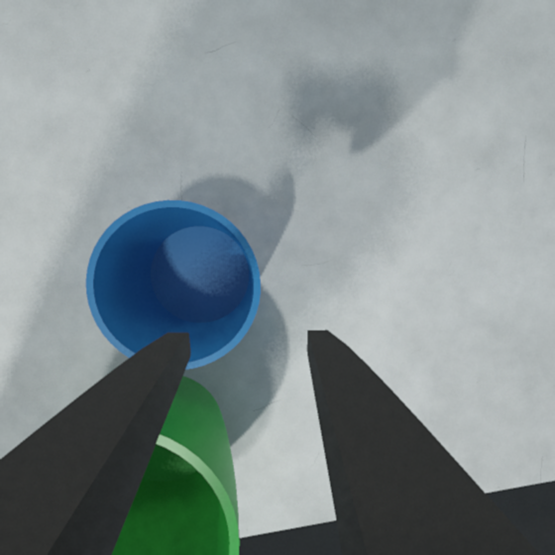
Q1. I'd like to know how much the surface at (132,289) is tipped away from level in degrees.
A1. 87°

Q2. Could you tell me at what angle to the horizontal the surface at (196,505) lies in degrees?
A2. 79°

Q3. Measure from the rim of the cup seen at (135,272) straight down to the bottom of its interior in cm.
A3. 8.9 cm

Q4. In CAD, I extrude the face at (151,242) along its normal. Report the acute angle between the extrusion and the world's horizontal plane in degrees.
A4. 4°

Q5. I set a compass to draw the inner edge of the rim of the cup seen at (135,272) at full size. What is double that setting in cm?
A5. 8.8 cm

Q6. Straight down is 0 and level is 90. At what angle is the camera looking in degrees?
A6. 6°

